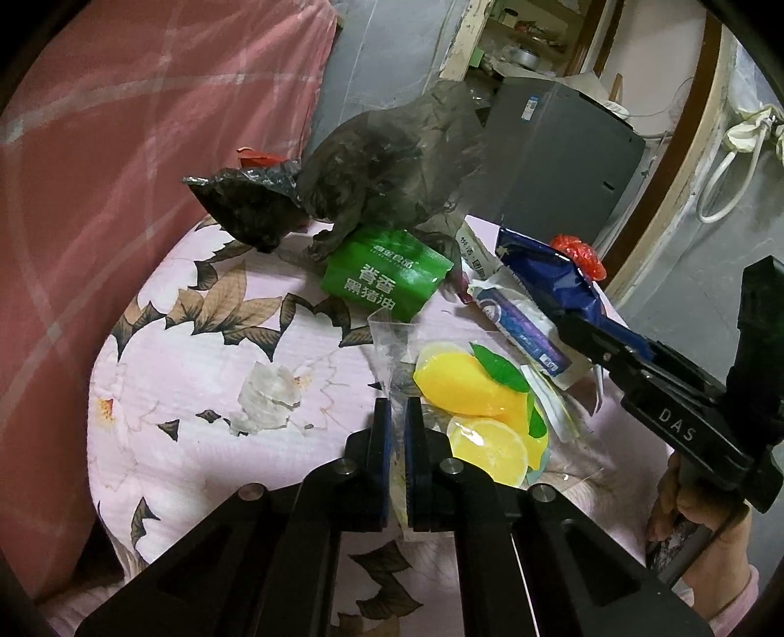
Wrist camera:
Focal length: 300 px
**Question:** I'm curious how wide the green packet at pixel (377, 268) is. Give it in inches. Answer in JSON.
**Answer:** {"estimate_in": 2.1}

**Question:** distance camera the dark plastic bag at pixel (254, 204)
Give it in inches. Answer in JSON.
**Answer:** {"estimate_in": 5.5}

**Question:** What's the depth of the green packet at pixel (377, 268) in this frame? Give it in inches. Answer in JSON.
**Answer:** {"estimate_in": 5.6}

